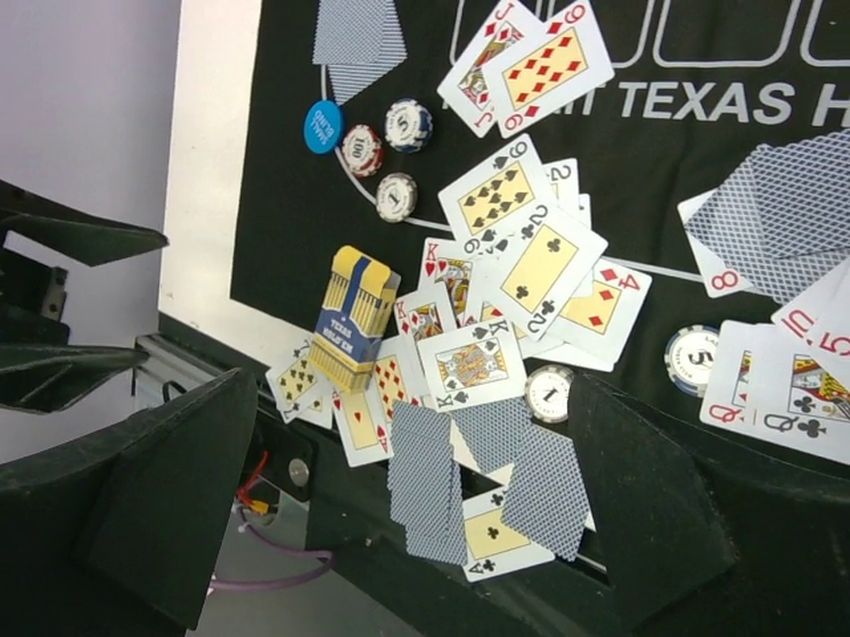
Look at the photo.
<question>Q: how far are the fingertips from the blue disc at pixel (323, 125)?
a: 64.0cm b: 26.8cm c: 41.4cm d: 17.4cm</question>
<answer>c</answer>
<question>In this wrist-cam shot, is the playing card at pixel (550, 69) right of the fingers?
a: No b: Yes</question>
<answer>b</answer>
<question>how far do the fingers have to go forward to get to the playing card at pixel (550, 69)
a: 19.1cm b: 28.9cm c: 12.7cm</question>
<answer>b</answer>
